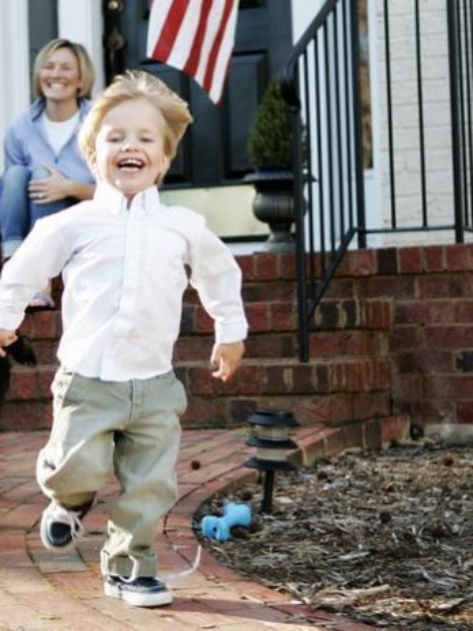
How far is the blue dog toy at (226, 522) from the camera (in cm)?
405.9
